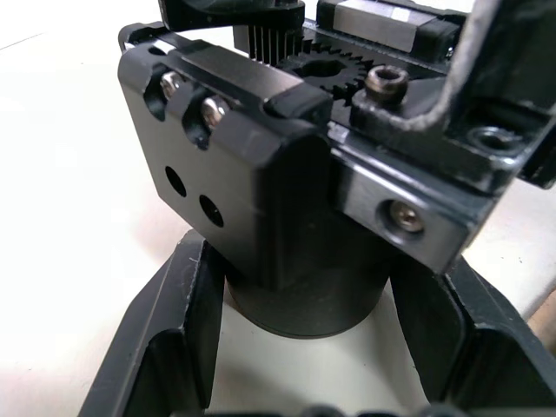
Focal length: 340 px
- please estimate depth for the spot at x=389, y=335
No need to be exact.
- Estimated at 3 inches.
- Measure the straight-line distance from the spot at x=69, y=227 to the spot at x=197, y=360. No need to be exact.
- The distance is about 3 inches.
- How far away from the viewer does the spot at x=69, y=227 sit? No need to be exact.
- The spot at x=69, y=227 sits about 4 inches away.
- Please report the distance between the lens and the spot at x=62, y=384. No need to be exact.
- Approximately 3 inches.
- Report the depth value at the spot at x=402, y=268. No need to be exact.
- Maybe 3 inches.
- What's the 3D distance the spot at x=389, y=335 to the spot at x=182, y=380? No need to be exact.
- It comes to 2 inches.
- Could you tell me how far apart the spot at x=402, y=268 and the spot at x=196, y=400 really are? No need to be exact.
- Roughly 2 inches.
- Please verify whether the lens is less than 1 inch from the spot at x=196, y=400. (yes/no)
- no
